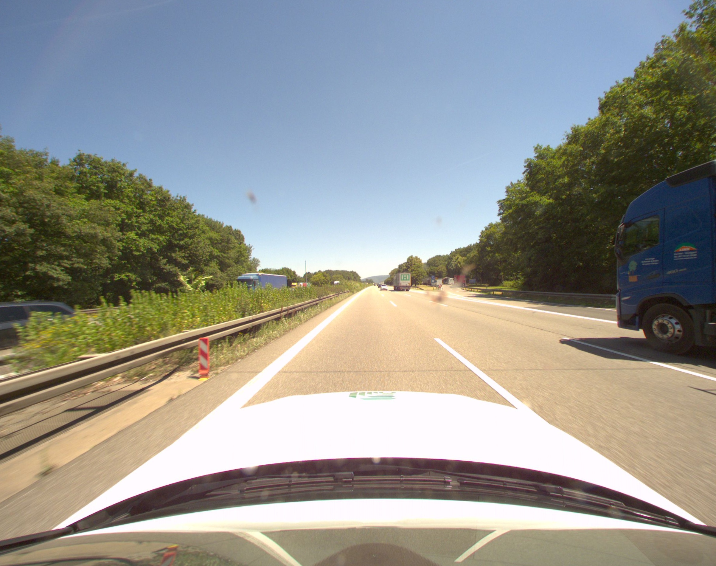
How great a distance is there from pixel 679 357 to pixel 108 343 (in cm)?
1103

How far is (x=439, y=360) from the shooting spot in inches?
225

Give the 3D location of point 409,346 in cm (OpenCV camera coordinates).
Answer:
(127, 153, 700)

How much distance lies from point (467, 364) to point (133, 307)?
264 inches

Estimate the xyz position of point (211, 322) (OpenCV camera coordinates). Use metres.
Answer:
(-3.36, 0.89, 6.78)

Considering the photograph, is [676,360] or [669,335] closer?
[676,360]

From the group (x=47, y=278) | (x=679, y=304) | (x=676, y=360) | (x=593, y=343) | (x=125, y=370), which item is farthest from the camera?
(x=47, y=278)

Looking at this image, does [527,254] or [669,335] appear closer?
[669,335]

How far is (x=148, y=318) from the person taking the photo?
550 cm

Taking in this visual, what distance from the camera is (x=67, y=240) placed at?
101ft

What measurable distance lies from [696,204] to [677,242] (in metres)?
0.76

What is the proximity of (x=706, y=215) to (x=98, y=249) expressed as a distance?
44.4 metres

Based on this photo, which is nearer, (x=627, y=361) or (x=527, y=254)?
(x=627, y=361)

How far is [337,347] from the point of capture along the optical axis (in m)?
6.92

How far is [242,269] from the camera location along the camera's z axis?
243 feet

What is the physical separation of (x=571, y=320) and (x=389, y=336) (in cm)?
791

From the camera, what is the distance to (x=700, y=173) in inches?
208

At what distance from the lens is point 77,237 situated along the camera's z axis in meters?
32.8

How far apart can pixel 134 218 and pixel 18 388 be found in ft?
154

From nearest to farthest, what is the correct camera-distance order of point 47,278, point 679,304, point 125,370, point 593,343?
point 125,370
point 679,304
point 593,343
point 47,278

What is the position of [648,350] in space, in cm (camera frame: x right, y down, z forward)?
(635, 145, 608)

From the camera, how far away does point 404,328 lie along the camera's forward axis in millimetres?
9796

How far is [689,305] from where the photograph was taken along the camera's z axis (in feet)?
18.4
